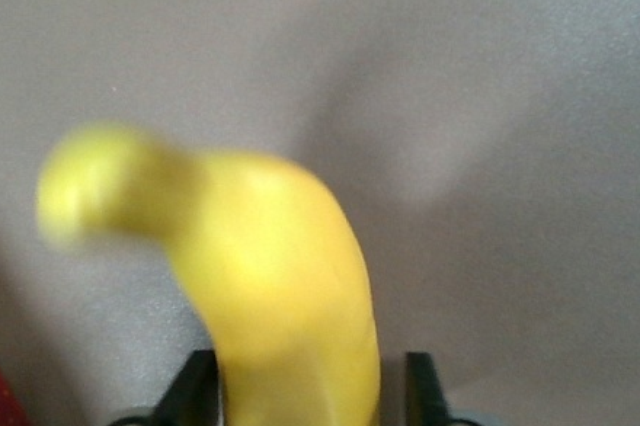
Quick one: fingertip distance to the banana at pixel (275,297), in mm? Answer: 44 millimeters.
